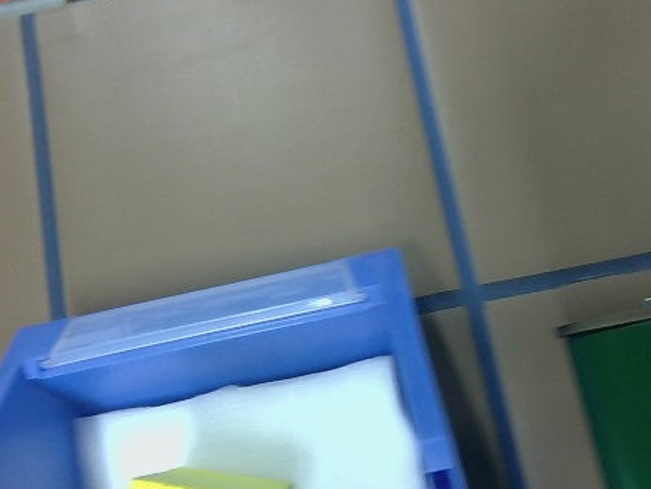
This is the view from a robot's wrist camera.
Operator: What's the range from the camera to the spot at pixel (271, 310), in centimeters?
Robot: 32 centimeters
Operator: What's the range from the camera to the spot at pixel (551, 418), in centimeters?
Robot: 35 centimeters
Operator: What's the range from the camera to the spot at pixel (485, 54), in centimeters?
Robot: 40 centimeters
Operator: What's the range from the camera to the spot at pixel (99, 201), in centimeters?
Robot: 42 centimeters
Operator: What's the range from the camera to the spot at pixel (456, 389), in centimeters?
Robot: 36 centimeters
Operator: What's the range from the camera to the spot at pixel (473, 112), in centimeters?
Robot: 39 centimeters
